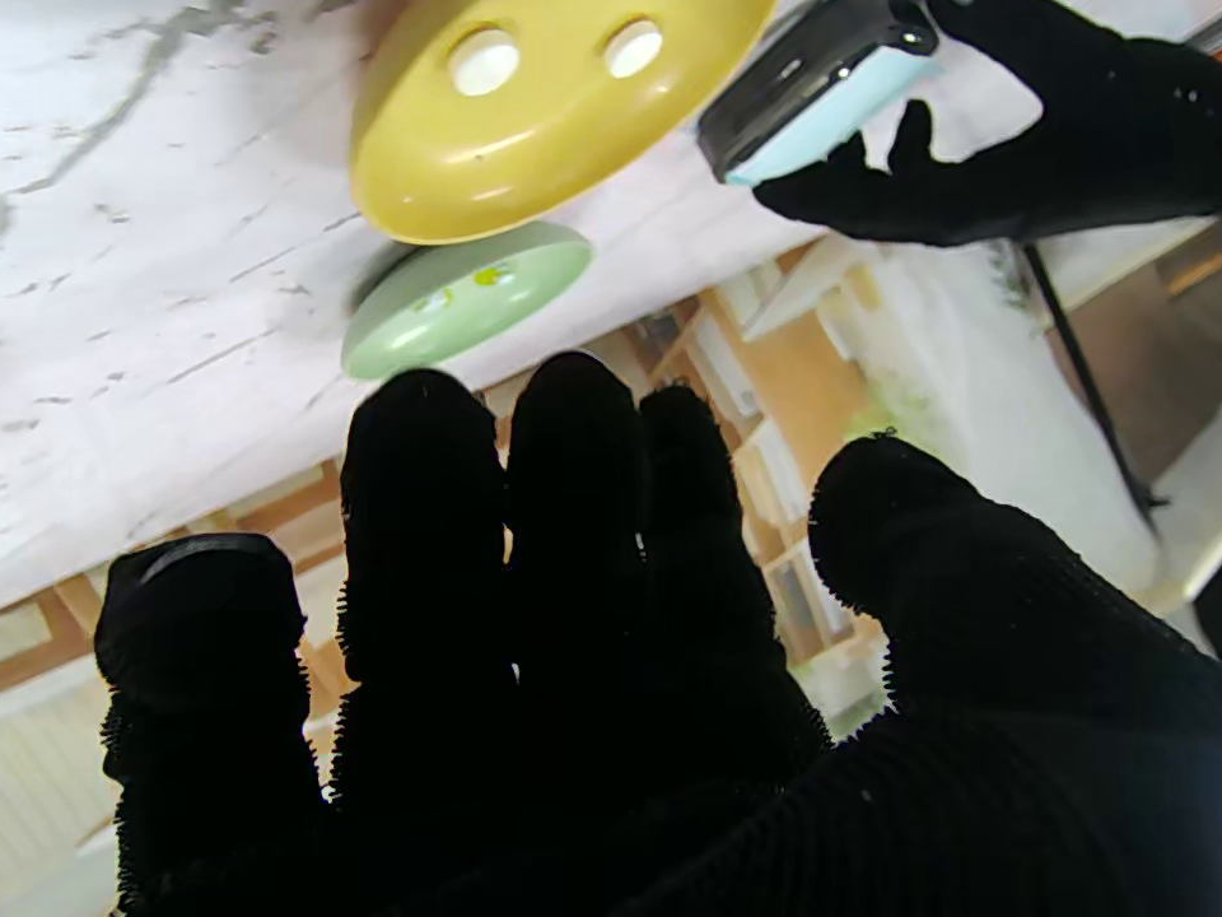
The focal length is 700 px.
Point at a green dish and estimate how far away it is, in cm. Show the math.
Position in the image: (483, 265)
Opposite edges: (342, 349), (579, 236)
Size in pixels = √((579 - 342)² + (349 - 236)²) = 263 px
True size ≈ 8.4 cm
Distance from the camera = focal length × true size / size in pixels = 700 × 8.4 / 263 = 22.4 cm
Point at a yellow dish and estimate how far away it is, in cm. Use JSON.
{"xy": [527, 91], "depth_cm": 15.9}
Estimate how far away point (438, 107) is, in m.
0.144
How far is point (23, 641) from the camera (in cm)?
45.5
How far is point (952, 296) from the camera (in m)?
0.835
